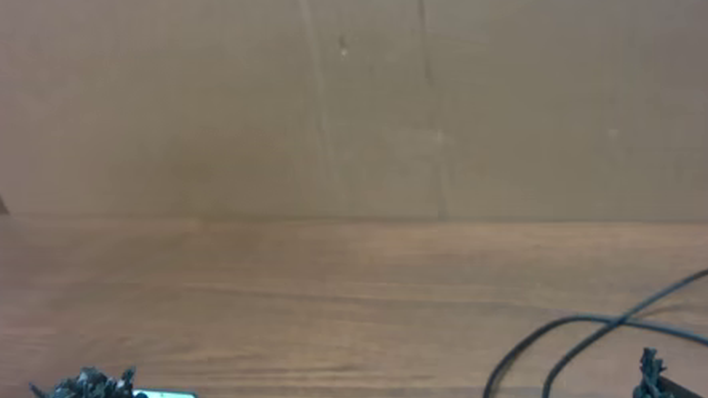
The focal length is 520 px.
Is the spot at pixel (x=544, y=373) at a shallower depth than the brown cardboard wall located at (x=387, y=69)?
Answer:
yes
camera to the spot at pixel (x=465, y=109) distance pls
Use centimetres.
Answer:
58.8 centimetres
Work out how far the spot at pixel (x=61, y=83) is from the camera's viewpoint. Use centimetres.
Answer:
78.7 centimetres
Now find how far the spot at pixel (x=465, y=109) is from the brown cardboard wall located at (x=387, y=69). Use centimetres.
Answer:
10.1 centimetres
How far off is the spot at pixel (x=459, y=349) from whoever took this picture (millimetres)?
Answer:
458 millimetres
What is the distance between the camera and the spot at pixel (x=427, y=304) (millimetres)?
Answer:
524 millimetres
